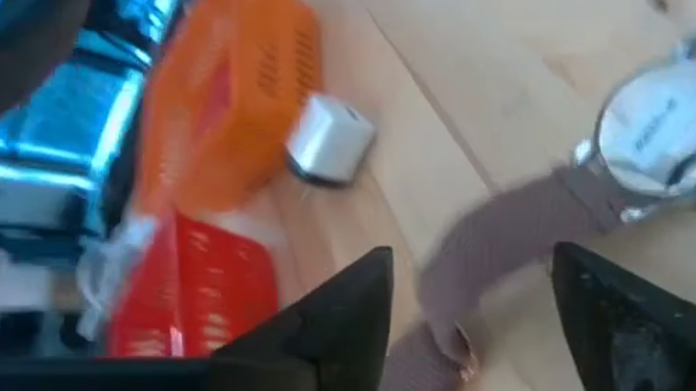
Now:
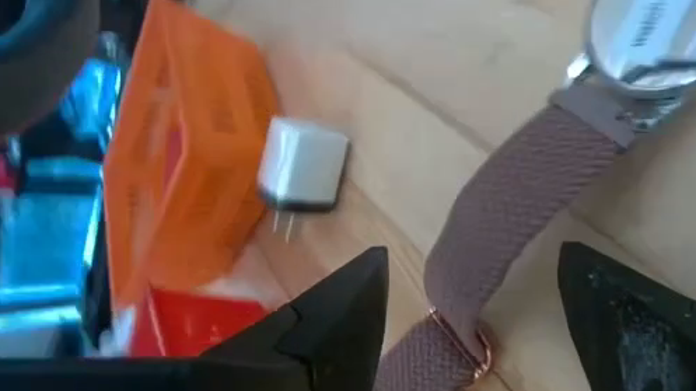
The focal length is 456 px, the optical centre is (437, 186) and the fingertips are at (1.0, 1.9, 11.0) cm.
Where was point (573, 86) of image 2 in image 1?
[575, 165]
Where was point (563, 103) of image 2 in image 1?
[565, 177]
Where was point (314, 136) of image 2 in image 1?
[344, 124]
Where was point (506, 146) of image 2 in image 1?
[508, 195]
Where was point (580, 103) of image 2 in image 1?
[578, 181]
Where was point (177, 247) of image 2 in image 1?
[203, 181]
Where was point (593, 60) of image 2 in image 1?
[596, 149]
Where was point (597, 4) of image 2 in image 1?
[613, 100]
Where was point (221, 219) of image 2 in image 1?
[247, 166]
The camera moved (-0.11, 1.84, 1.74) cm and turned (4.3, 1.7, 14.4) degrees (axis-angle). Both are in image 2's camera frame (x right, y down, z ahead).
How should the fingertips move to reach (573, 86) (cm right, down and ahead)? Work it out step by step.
Same point in image 1: (575, 165)
Lens distortion: small
Without the rotation = (575, 165) rotated by (-4.3, -1.7, -14.4) degrees = (555, 167)
Disparity in y = 167 − 86 = 81 px
Pixels from centre = 167 − 186 = -19 px
Depth = (focal length × move down − pixels from centre × move ahead) / disparity = (456 × 1.84 − (-19) × 1.74) / 81 = (839.04 − (-33.06)) / 81 = 872.1 / 81 = 10.8 cm
Right of the camera = (x − centre x) × depth / focal length = (573 − 437) × 10.8 / 456 = 3.2 cm
Down from the camera = (y − centre y) × depth / focal length = (86 − 186) × 10.8 / 456 = -2.4 cm
From the fingertips = (right, down, depth) − fingertips = (3.2, -2.4, 10.8) − (1.0, 1.9, 11.0) = (2.2, -4.3, -0.2) cm
Would the fingertips close on that exact spot? no
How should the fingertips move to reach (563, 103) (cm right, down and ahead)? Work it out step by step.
Same point in image 1: (565, 177)
Lens distortion: small
Without the rotation = (565, 177) rotated by (-4.3, -1.7, -14.4) degrees = (549, 181)
Disparity in y = 181 − 103 = 78 px
Pixels from centre = 181 − 186 = -5 px
Depth = (focal length × move down − pixels from centre × move ahead) / disparity = (456 × 1.84 − (-5) × 1.74) / 78 = (839.04 − (-8.7)) / 78 = 847.74 / 78 = 10.9 cm
Right of the camera = (x − centre x) × depth / focal length = (563 − 437) × 10.9 / 456 = 3.0 cm
Down from the camera = (y − centre y) × depth / focal length = (103 − 186) × 10.9 / 456 = -2.0 cm
From the fingertips = (right, down, depth) − fingertips = (3.0, -2.0, 10.9) − (1.0, 1.9, 11.0) = (2.0, -3.9, -0.1) cm
Would the fingertips close on that exact spot? no
